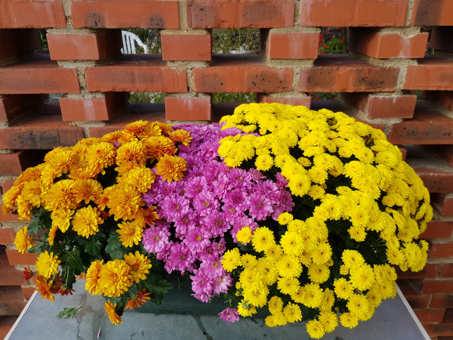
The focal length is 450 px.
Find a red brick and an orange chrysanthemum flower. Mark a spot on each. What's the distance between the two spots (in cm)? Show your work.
Red brick: at (137, 75), depth ≈ 92.2 cm
Orange chrysanthemum flower: at (124, 202), depth ≈ 67.8 cm
Difference in the image plane ≈ 24.0 cm
Depth difference = 92.2 - 67.8 = 24.4 cm
Straight-line distance = sqrt(difference in the image plane^2 + depth difference^2) = sqrt(24.0^2 + 24.4^2) = 34.2 cm
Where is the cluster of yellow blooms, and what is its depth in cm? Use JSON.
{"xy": [343, 208], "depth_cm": 70.6}
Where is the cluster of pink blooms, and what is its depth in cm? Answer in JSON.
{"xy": [209, 211], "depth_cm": 70.6}
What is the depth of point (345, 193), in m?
0.730
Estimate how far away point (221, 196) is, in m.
0.717
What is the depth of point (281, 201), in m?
0.710
